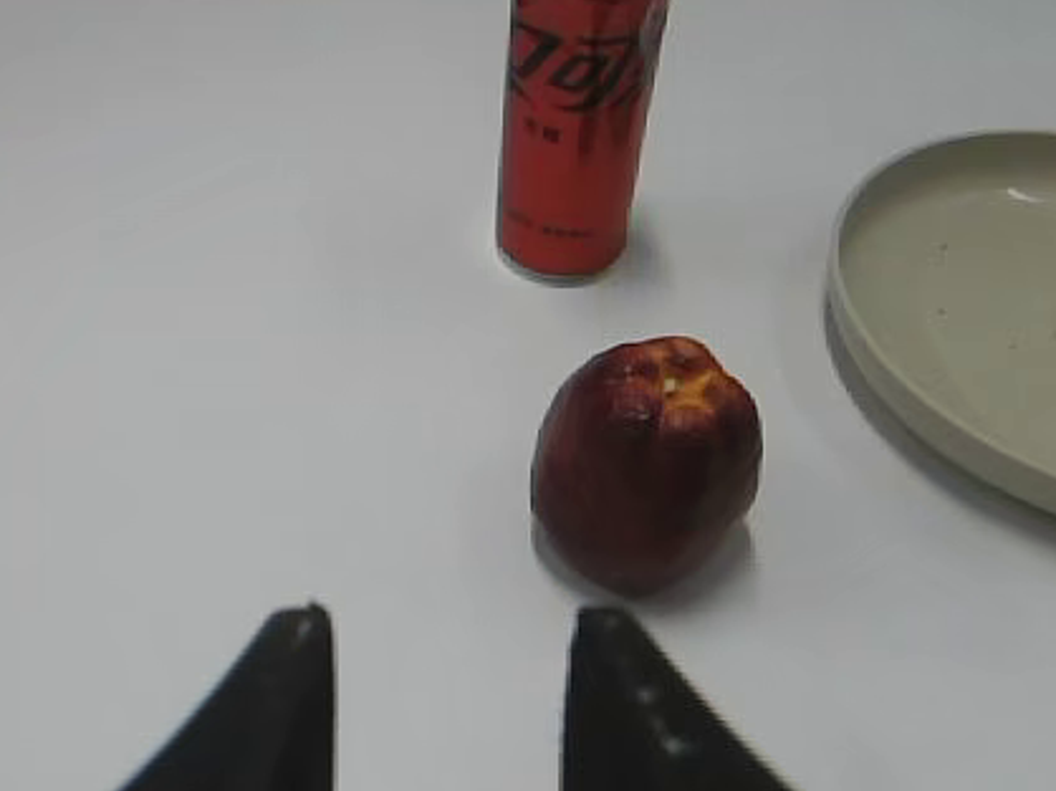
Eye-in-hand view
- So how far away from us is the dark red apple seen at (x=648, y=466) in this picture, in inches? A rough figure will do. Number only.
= 13
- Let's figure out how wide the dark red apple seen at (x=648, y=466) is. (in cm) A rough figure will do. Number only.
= 7
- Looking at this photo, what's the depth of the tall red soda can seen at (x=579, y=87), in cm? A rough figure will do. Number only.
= 43
